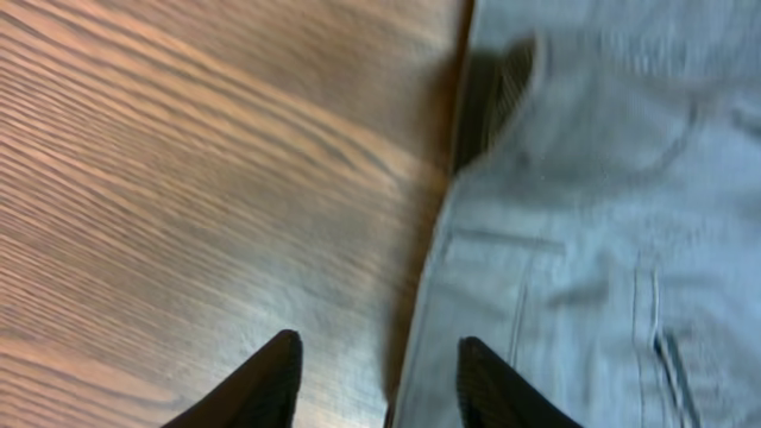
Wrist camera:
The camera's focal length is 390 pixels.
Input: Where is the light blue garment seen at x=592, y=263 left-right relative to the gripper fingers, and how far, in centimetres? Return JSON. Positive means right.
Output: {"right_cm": 9.9}
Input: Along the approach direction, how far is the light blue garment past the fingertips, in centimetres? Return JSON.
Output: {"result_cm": 8.1}
